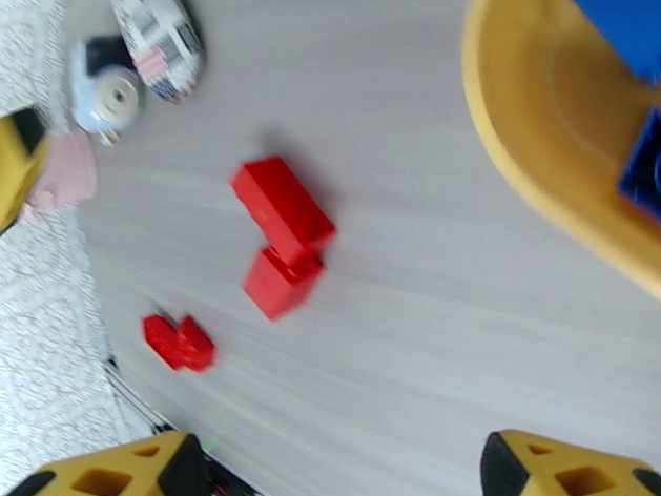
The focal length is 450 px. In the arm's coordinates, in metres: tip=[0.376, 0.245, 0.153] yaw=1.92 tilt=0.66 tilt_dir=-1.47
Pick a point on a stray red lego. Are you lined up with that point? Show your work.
Stray red lego: at (298, 230)
Going straight down, the gripper lands at: (534, 264)
Gap right in the image ≈ -0.123 m
Gap up in the image ≈ 0.001 m
Image right, in the arm's axes = (cos(yaw), sin(yaw)) = (cos(1.92), sin(1.92)) = (-0.342, 0.940)
Image up, in the arm's axes = (-sin(yaw), cos(yaw)) = (-0.940, -0.342)
Move = gap right × image right + gap up × image up = -0.123 × (-0.342, 0.940) + 0.001 × (-0.940, -0.342) = (0.041, -0.116) m
Goal = tip + move = (0.376, 0.245) + (0.041, -0.116) = (0.417, 0.129) m
Distance to move = √(0.041² + (-0.116)²) = 0.123 m
Lined up (within 0.02 m)? 0.123 ≥ 0.02, so no
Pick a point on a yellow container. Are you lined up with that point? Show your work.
Yellow container: at (558, 108)
Going straight down, the gripper lands at: (534, 264)
Gap right in the image ≈ 0.006 m
Gap up in the image ≈ 0.073 m
Image right, in the arm's axes = (cos(yaw), sin(yaw)) = (cos(1.92), sin(1.92)) = (-0.342, 0.940)
Image up, in the arm's axes = (-sin(yaw), cos(yaw)) = (-0.940, -0.342)
Move = gap right × image right + gap up × image up = 0.006 × (-0.342, 0.940) + 0.073 × (-0.940, -0.342) = (-0.071, -0.019) m
Goal = tip + move = (0.376, 0.245) + (-0.071, -0.019) = (0.305, 0.226) m
Distance to move = √((-0.071)² + (-0.019)²) = 0.073 m
Lined up (within 0.02 m)? 0.073 ≥ 0.02, so no
